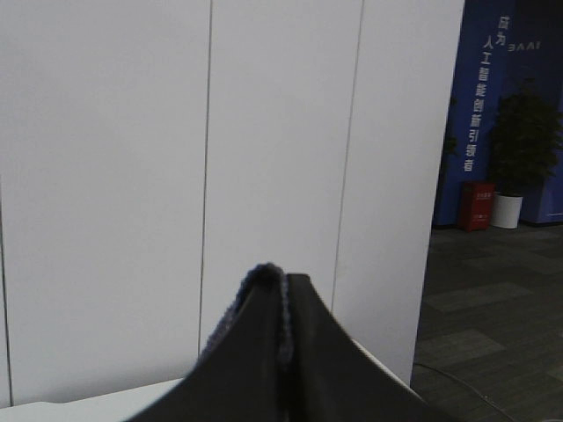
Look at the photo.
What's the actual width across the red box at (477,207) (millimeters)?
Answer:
Maybe 362 mm.
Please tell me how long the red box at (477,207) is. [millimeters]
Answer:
Roughly 563 mm.
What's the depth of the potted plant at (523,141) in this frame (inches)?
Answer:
The depth is 194.0 in.
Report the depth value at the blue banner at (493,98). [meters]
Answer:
I'd say 4.902 m.
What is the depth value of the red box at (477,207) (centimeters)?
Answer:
Close to 483.2 cm.
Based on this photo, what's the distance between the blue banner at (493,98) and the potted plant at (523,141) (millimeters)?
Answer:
Looks like 607 mm.
